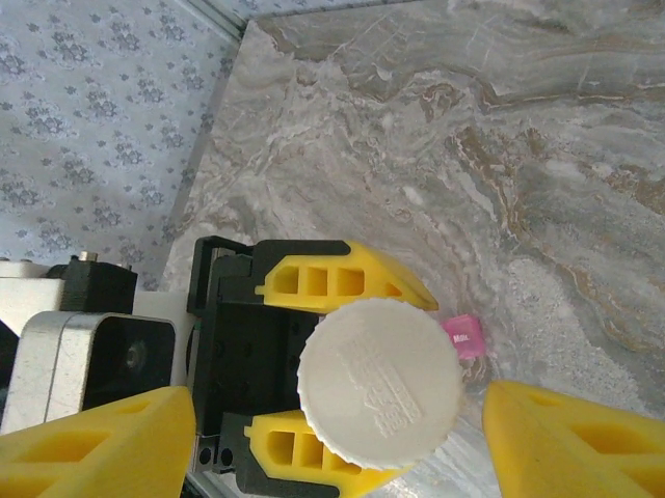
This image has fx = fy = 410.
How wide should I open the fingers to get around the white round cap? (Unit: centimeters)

4.0 cm.

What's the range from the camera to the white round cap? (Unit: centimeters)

10.0 cm.

